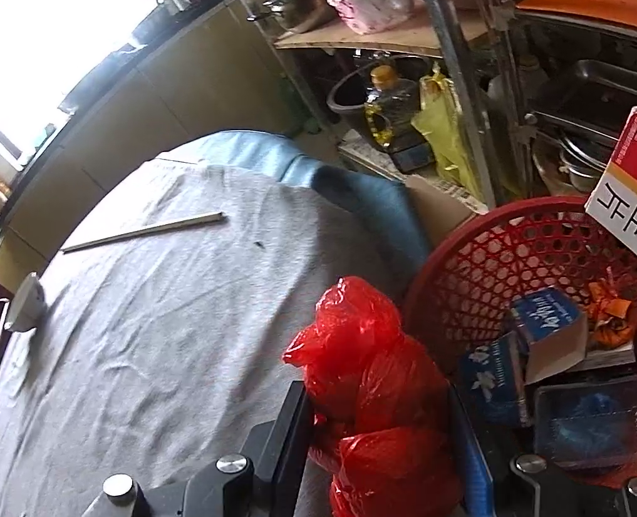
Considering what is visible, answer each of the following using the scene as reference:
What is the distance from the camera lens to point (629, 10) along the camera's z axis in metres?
0.230

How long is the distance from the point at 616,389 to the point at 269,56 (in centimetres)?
162.5

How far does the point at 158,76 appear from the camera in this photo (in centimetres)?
131.9

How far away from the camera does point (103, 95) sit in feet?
4.155

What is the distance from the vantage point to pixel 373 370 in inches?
3.98

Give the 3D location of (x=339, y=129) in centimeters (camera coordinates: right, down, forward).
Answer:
(5.5, -40.2, 114.8)

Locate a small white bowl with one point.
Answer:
[25, 308]

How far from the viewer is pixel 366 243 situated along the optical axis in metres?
0.281

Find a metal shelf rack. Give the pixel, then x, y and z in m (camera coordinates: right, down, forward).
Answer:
(502,52), at (0.218, -0.267, 0.394)

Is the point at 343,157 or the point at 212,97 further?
the point at 212,97

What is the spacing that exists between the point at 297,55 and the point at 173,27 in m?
0.686

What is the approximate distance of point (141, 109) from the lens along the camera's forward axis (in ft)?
4.447

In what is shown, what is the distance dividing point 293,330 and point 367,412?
0.476 feet

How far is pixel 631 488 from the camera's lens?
0.049m

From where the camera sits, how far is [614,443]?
0.179 meters

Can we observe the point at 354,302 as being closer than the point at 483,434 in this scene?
No

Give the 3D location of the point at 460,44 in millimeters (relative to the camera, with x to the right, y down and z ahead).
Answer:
(167, -275, 407)

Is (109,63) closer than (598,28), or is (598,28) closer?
(598,28)

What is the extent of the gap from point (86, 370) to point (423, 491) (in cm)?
42.0

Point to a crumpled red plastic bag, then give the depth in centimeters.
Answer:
[376,396], 9.8 centimeters

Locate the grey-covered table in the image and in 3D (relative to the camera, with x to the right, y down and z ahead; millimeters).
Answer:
(157, 333), at (-151, 66, 330)
